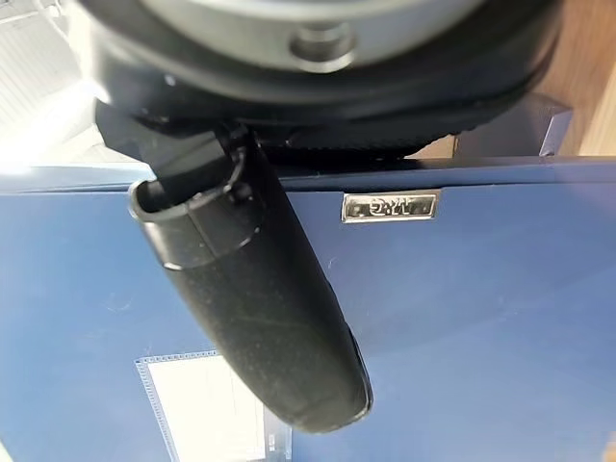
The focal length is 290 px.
Query: Distance from camera to the surface at (482, 274) minus distance to the surface at (193, 193): what is it? Use cm.
Result: 5.9 centimeters
Query: Any idea how far the surface at (193, 193) is from the surface at (482, 274)? Use cm.
Result: 11.7 centimeters
Query: For the surface at (248, 100) and the surface at (170, 340), whose distance to the camera is larger?
Result: the surface at (170, 340)
Query: What's the distance to the surface at (286, 303) from the camera position? Use cm.
Result: 7.1 centimeters
